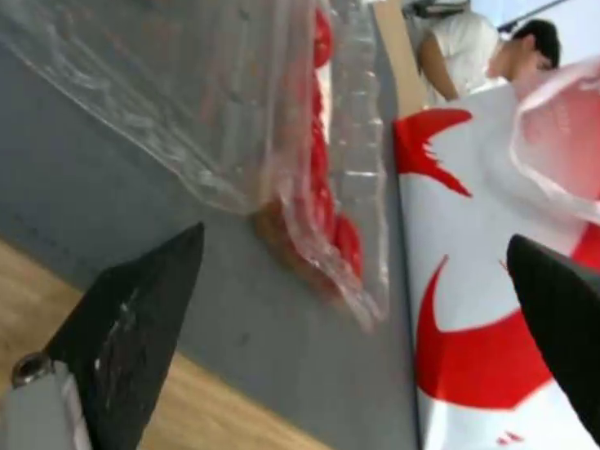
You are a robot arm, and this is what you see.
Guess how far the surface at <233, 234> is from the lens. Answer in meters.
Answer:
I'd estimate 0.146m.
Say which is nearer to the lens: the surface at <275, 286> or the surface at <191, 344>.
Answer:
The surface at <191, 344>, I think.
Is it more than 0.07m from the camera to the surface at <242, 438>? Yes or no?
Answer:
yes
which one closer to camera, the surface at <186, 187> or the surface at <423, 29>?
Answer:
The surface at <186, 187> is closer to the camera.
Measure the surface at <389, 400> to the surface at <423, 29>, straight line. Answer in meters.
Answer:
Best guess: 1.956m.
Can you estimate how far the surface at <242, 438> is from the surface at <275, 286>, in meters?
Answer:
Around 0.049m, point to point.
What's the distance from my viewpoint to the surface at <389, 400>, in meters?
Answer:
About 0.264m.
